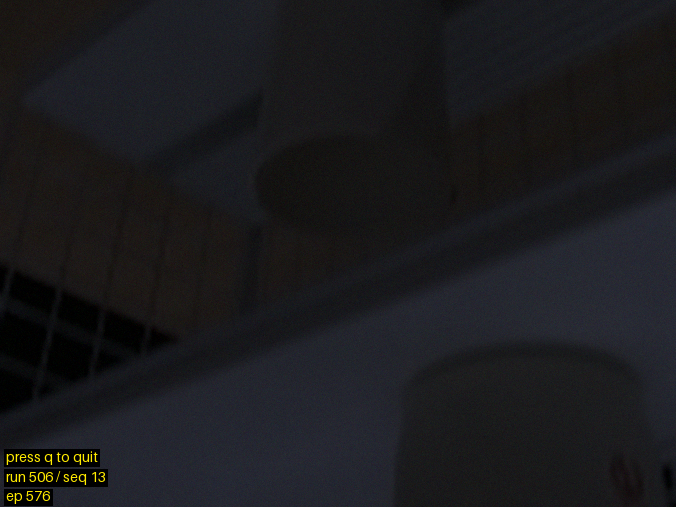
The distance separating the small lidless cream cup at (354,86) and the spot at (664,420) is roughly 147 mm.
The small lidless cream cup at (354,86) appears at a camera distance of 342 mm.
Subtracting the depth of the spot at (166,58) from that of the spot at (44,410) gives -112 mm.
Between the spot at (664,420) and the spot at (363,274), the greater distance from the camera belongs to the spot at (664,420).
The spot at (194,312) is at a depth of 722 mm.
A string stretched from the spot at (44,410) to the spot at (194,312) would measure 370 mm.
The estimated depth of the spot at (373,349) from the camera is 278 mm.
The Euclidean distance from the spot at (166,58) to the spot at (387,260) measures 240 mm.
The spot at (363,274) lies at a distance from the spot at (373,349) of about 23 mm.
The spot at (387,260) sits 262 mm from the camera.
